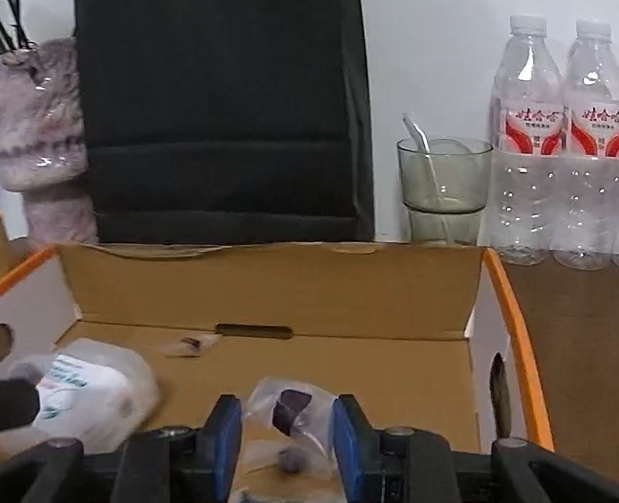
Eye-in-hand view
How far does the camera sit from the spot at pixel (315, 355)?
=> The spot at pixel (315, 355) lies at roughly 35.0 cm from the camera.
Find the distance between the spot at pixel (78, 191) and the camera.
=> Relative to the camera, the spot at pixel (78, 191) sits at a depth of 51.5 cm.
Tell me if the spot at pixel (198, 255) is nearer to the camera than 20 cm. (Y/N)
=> N.
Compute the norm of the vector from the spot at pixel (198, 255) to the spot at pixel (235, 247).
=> The actual distance between the spot at pixel (198, 255) and the spot at pixel (235, 247) is close to 2.9 cm.
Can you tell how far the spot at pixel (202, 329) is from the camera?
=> The spot at pixel (202, 329) lies at roughly 38.9 cm from the camera.
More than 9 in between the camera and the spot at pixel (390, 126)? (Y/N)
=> Y.
